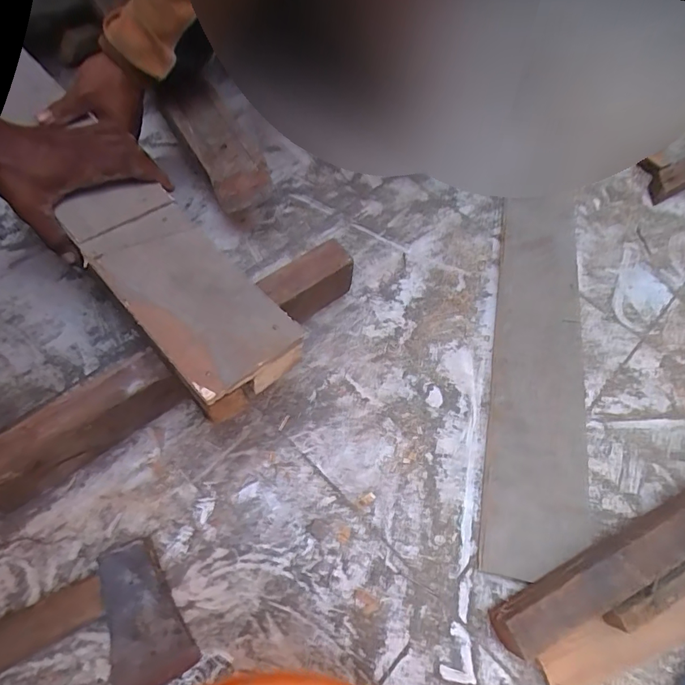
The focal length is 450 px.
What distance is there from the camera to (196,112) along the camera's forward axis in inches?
21.91

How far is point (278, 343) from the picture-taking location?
0.385 metres

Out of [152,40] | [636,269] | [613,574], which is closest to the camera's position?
[613,574]

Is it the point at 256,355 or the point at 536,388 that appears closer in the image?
the point at 256,355

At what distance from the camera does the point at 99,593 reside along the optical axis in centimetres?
36.2

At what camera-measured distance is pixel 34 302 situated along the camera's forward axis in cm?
52.5

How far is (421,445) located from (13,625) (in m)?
0.371

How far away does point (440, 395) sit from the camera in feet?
1.639

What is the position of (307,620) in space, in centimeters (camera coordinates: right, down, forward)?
(-3.0, 23.6, 38.4)

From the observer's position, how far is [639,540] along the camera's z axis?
374 millimetres

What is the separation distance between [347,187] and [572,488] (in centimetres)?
48.1

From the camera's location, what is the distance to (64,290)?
53.8cm

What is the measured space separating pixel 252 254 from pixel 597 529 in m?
0.491

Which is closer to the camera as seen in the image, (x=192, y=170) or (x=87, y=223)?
(x=87, y=223)

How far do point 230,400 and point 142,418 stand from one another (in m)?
0.129

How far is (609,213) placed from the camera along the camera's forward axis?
0.647 metres

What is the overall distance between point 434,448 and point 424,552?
9.9 cm

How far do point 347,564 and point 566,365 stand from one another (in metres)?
0.325

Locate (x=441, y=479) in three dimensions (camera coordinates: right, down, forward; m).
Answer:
(0.099, 0.137, 0.451)

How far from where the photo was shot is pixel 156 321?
0.377 m

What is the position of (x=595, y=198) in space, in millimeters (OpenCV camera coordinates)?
(373, -213, 667)

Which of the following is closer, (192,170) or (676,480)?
(676,480)

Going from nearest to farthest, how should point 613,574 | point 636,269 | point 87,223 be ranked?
point 613,574, point 87,223, point 636,269
